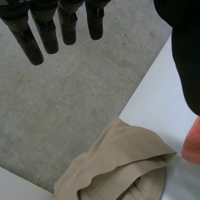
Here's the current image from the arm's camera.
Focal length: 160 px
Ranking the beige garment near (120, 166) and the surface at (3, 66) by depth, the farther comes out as the surface at (3, 66).
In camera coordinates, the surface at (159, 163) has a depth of 26.8 centimeters.
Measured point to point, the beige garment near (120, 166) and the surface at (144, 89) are 39.4 centimeters apart.
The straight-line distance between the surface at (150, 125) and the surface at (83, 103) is 31.1 centimeters.
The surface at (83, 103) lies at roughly 66.3 centimeters from the camera.
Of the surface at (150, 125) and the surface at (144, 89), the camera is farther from the surface at (144, 89).
